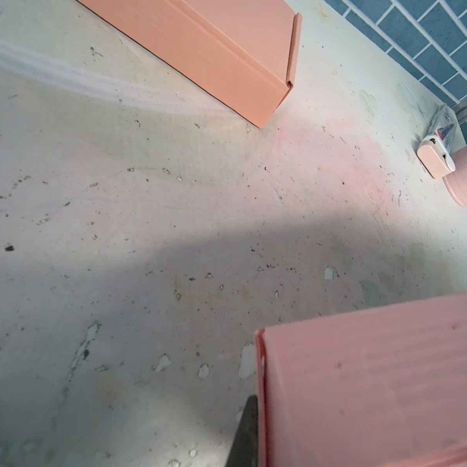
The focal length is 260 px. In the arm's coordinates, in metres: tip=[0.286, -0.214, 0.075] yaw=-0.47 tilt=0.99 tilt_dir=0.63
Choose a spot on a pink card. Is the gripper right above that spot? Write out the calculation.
Pink card: at (428, 384)
Going straight down, the gripper lands at: (263, 407)
Error right in the image ≈ 0.017 m
Error up in the image ≈ 0.008 m
Image right, in the arm's axes = (cos(yaw), sin(yaw)) = (cos(-0.47), sin(-0.47)) = (0.892, -0.453)
Image up, in the arm's axes = (-sin(yaw), cos(yaw)) = (0.453, 0.892)
Move = error right · image right + error up · image up = 0.017 · (0.892, -0.453) + 0.008 · (0.453, 0.892) = (0.019, -0.001) m
Goal = tip + move = (0.286, -0.214) + (0.019, -0.001) = (0.305, -0.215) m
Length of the move = √(0.019² + (-0.001)²) = 0.019 m
Lined up (within 0.02 m)? 0.019 < 0.02, so yes
